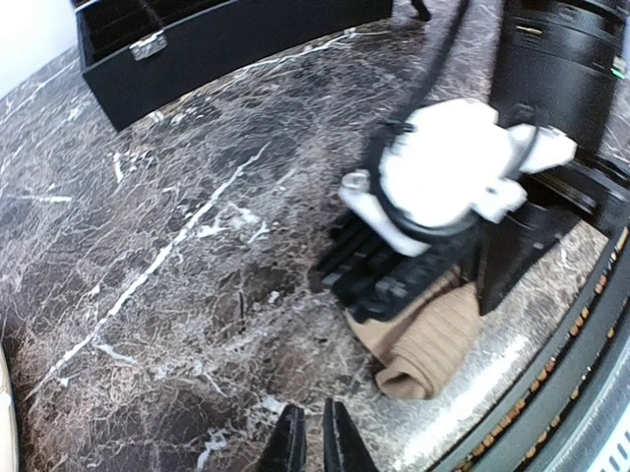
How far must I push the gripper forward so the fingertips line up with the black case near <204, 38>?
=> 25.1 cm
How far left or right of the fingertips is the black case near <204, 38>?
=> 9.6 cm to the left
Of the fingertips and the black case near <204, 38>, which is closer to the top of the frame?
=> the black case near <204, 38>
